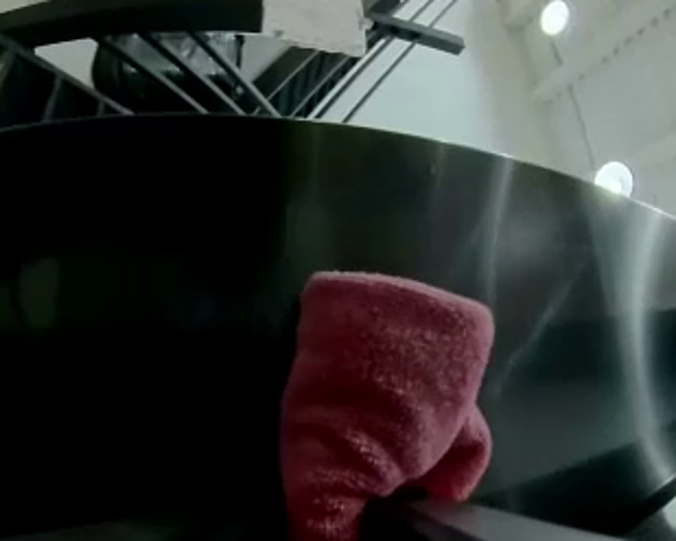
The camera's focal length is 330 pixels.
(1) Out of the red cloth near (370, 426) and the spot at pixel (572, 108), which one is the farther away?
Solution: The spot at pixel (572, 108) is farther.
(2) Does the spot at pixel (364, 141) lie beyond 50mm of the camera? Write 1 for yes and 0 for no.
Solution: 1
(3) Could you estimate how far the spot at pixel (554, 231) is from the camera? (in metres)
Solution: I'd say 0.161m.
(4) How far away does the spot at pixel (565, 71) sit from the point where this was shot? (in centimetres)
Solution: 405.6cm.
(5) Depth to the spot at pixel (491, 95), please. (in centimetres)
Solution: Somewhere near 418.1cm.
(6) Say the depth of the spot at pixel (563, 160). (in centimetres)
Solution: I'd estimate 446.5cm.
